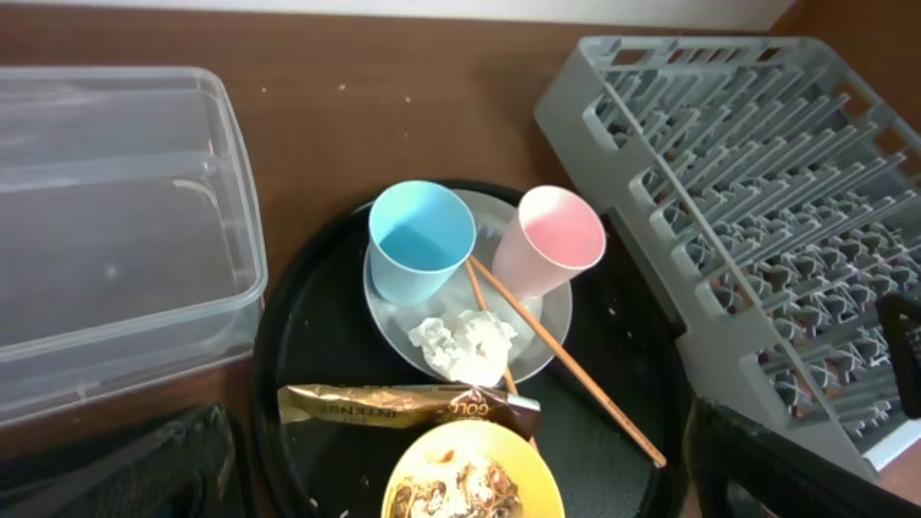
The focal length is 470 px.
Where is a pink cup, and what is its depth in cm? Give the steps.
Position in the image: (564, 217)
Edges: (505, 284), (586, 203)
Apparent span = sqrt((586 - 505)**2 + (284 - 203)**2) = 115 px
Physical span ~ 9.7 cm
Depth = focal length * physical span / apparent span = 470 * 9.7 / 115 = 39.6 cm
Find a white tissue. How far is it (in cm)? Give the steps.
Position in the image: (465, 340)
Edges: (454, 381), (466, 311)
Apparent span = sqrt((466 - 454)**2 + (381 - 311)**2) = 71 px
Physical span ~ 5.5 cm
Depth = focal length * physical span / apparent span = 470 * 5.5 / 71 = 36.4 cm
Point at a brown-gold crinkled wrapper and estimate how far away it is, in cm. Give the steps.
Position in the image: (395, 407)
Edges: (277, 399), (539, 414)
Apparent span = sqrt((539 - 277)**2 + (414 - 399)**2) = 262 px
Physical span ~ 18.0 cm
Depth = focal length * physical span / apparent span = 470 * 18.0 / 262 = 32.3 cm
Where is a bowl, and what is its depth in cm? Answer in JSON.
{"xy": [475, 438], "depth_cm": 32.9}
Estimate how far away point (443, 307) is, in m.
0.402
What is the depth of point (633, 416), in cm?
40.8
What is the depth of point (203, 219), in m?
0.378
